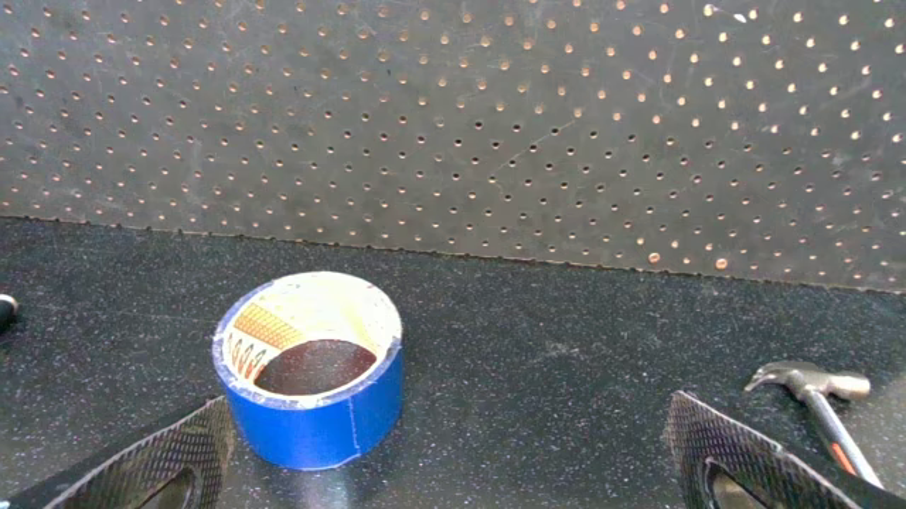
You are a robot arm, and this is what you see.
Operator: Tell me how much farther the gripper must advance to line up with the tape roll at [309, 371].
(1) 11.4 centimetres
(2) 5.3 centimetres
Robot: 1
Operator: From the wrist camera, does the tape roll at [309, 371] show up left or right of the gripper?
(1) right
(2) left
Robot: 2
